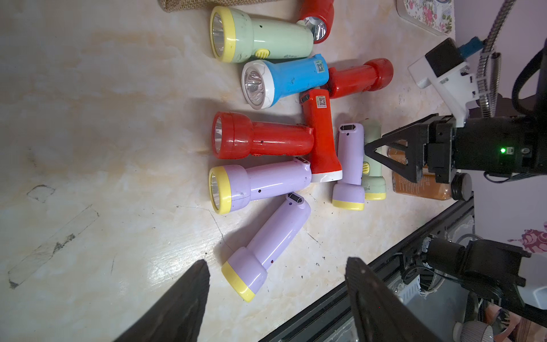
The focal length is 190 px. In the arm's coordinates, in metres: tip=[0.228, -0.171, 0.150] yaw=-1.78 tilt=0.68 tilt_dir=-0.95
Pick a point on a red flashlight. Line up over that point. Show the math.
Red flashlight: pixel (242, 137)
Where the gripper would land: (216, 213)
Error right in the picture ≈ 0.014 m
Error up in the picture ≈ 0.077 m
Picture right, in the arm's axes = (cos(yaw), sin(yaw)) = (cos(-1.78), sin(-1.78)) = (-0.208, -0.978)
Picture up, in the arm's axes = (-sin(yaw), cos(yaw)) = (0.978, -0.208)
Move = error right · picture right + error up · picture up = 0.014 · (-0.208, -0.978) + 0.077 · (0.978, -0.208) = (0.072, -0.030) m
Target = tip + move = (0.228, -0.171) + (0.072, -0.030) = (0.300, -0.201) m
Length of the move = √(0.072² + (-0.030)²) = 0.078 m
Lined up to begin with (within 0.02 m)? 0.078 ≥ 0.02, so no
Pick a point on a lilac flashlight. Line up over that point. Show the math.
Lilac flashlight: pixel (348, 191)
Where the gripper would land: (216, 213)
Error right in the picture ≈ 0.176 m
Error up in the picture ≈ 0.016 m
Picture right, in the arm's axes = (cos(yaw), sin(yaw)) = (cos(-1.78), sin(-1.78)) = (-0.208, -0.978)
Picture up, in the arm's axes = (-sin(yaw), cos(yaw)) = (0.978, -0.208)
Move = error right · picture right + error up · picture up = 0.176 · (-0.208, -0.978) + 0.016 · (0.978, -0.208) = (-0.021, -0.175) m
Target = tip + move = (0.228, -0.171) + (-0.021, -0.175) = (0.207, -0.346) m
Length of the move = √((-0.021)² + (-0.175)²) = 0.176 m
Lined up to begin with (within 0.02 m)? 0.176 ≥ 0.02, so no
